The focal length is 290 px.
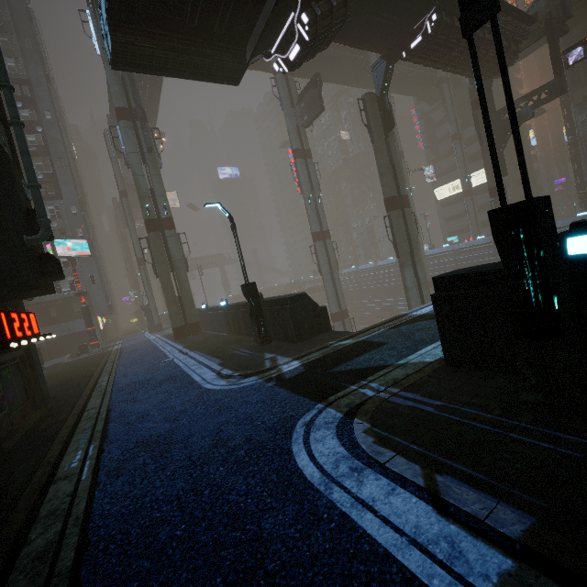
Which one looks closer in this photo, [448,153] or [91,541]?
[91,541]

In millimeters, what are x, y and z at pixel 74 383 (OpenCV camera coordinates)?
(-11343, 4685, 15219)

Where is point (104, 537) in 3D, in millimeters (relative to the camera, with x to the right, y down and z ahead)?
(-2449, 3160, 3795)

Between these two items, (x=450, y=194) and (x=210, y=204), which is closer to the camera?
(x=210, y=204)

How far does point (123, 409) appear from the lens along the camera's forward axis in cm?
904

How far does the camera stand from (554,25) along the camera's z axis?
24.8m

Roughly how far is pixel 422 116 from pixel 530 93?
123ft

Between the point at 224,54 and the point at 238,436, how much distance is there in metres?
16.4

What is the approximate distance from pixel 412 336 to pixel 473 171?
187 feet

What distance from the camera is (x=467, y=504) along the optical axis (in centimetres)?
300

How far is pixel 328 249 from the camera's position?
32344 mm

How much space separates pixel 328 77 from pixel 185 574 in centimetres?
5115

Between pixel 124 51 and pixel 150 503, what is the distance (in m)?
16.1

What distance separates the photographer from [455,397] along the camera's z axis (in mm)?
5141

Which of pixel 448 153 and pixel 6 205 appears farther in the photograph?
pixel 448 153

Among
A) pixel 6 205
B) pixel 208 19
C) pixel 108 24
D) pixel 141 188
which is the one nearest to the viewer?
pixel 6 205

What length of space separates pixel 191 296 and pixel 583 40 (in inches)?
1516

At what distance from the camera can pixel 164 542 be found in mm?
3482

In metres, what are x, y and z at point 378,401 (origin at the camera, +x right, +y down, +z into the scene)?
(1.63, 2.07, 5.63)

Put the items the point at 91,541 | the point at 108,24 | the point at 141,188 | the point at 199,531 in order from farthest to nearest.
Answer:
the point at 141,188, the point at 108,24, the point at 91,541, the point at 199,531

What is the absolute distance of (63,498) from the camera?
4.93 meters

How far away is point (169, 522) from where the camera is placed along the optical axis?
3.79m

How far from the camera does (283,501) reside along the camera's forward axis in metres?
3.68
